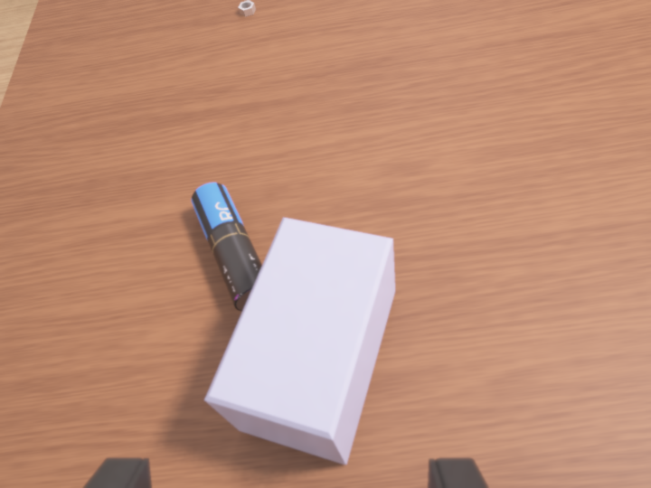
How much up-down offset separates the block from the TCP's approach line in the tool frame? Up 4 mm.
How far do I need to slide sideways to line up with the battery? Left 38 mm.
Could you work out how far sideways the hand must move to line up with the nut? Left 48 mm.
how far ahead of the gripper tips is the nut along its axis 277 mm.
Please state the horizontal and vertical adjustment that aligns the gripper's axis with pixel <363, 118>. Right 26 mm, up 76 mm.
Quick check: pixel <406, 396> or pixel <37, 280>, which is closer to the claw? Pixel <406, 396>.
How far forward, along the gripper's axis, is the block from the tips of the jaws? 65 mm.
